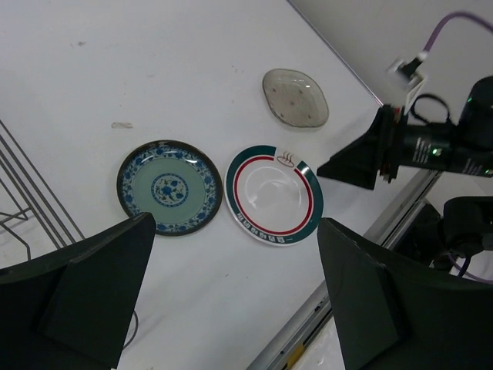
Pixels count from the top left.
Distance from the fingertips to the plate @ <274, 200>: 0.360 m.
